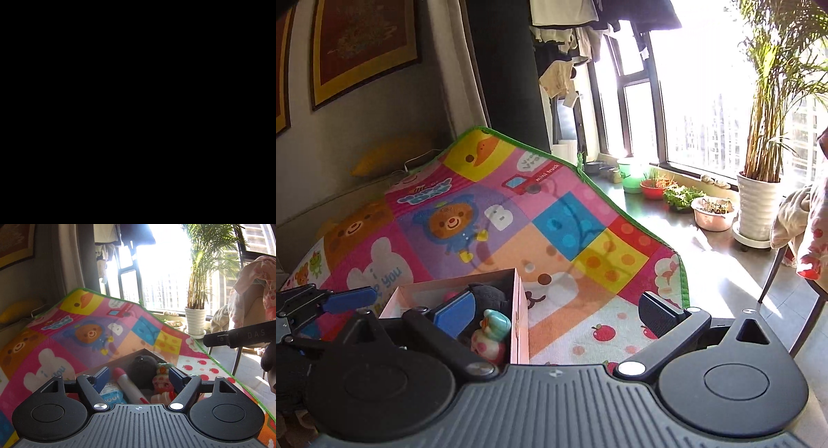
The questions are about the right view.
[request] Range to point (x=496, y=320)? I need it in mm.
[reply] 243
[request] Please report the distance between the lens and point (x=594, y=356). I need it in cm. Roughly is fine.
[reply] 28
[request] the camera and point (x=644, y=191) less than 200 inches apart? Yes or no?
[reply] yes
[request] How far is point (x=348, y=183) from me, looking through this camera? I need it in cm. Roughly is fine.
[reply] 98
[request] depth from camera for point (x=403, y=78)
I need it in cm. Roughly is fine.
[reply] 94
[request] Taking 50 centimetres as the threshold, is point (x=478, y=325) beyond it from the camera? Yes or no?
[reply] no
